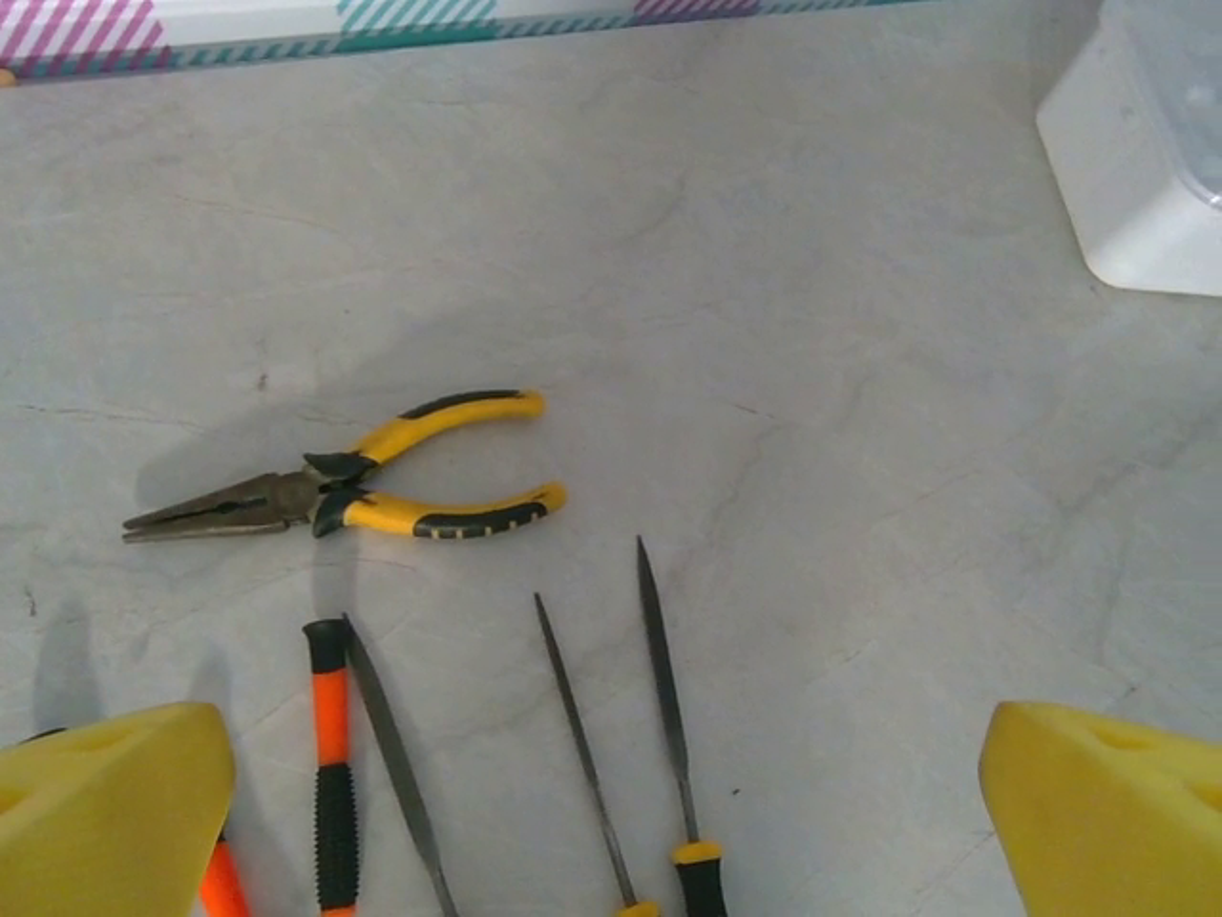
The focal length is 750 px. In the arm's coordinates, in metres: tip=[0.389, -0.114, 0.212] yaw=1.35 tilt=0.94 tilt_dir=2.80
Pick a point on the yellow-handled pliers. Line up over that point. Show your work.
Yellow-handled pliers: at (354, 488)
Going straight down, the gripper lands at: (515, 810)
Error right in the image ≈ -0.067 m
Error up in the image ≈ 0.112 m
Image right, in the arm's axes = (cos(yaw), sin(yaw)) = (cos(1.35), sin(1.35)) = (0.219, 0.976)
Image up, in the arm's axes = (-sin(yaw), cos(yaw)) = (-0.976, 0.219)
Move = error right × image right + error up × image up = -0.067 × (0.219, 0.976) + 0.112 × (-0.976, 0.219) = (-0.124, -0.041) m
Goal = tip + move = (0.389, -0.114) + (-0.124, -0.041) = (0.265, -0.155) m
Distance to move = √((-0.124)² + (-0.041)²) = 0.131 m
Lined up before the move (within 0.02 m)? 0.131 ≥ 0.02, so no
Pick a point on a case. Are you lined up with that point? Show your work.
Case: at (1146, 172)
Going straight down, the gripper lands at: (515, 810)
Error right in the image ≈ 0.296 m
Error up in the image ≈ 0.282 m
Image right, in the arm's axes = (cos(yaw), sin(yaw)) = (cos(1.35), sin(1.35)) = (0.219, 0.976)
Image up, in the arm's axes = (-sin(yaw), cos(yaw)) = (-0.976, 0.219)
Move = error right × image right + error up × image up = 0.296 × (0.219, 0.976) + 0.282 × (-0.976, 0.219) = (-0.210, 0.351) m
Goal = tip + move = (0.389, -0.114) + (-0.210, 0.351) = (0.179, 0.237) m
Distance to move = √((-0.210)² + 0.351²) = 0.409 m
Lined up (within 0.02 m)? 0.409 ≥ 0.02, so no
